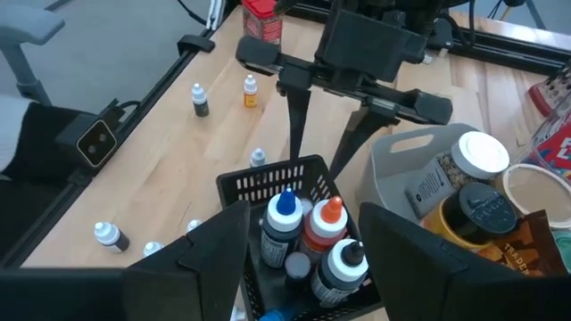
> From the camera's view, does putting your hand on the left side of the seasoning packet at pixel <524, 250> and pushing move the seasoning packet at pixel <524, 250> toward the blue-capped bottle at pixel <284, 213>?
no
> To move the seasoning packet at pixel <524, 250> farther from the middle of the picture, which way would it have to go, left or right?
right
